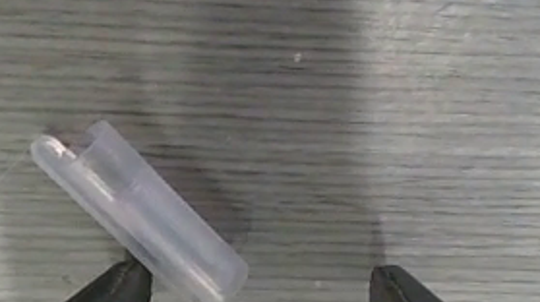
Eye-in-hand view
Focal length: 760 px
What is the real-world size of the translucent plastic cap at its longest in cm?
4.1 centimeters.

